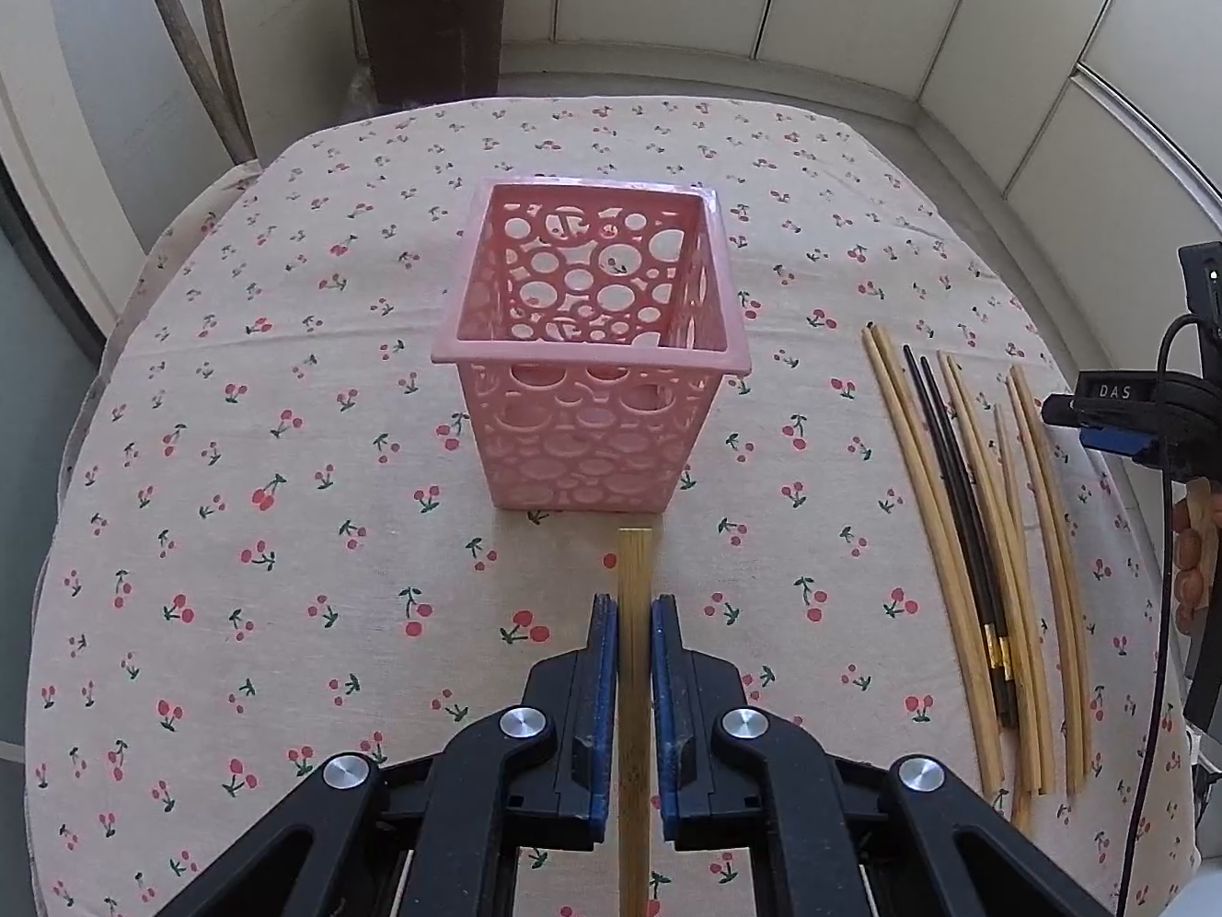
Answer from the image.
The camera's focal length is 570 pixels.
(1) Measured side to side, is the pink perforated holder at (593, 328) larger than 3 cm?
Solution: Yes.
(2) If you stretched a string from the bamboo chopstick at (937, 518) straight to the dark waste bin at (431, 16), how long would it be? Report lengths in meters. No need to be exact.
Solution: Approximately 0.87 m.
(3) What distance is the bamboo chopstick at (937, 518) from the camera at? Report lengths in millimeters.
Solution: Approximately 233 mm.
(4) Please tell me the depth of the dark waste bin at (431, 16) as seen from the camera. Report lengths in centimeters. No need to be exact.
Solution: Approximately 57 cm.
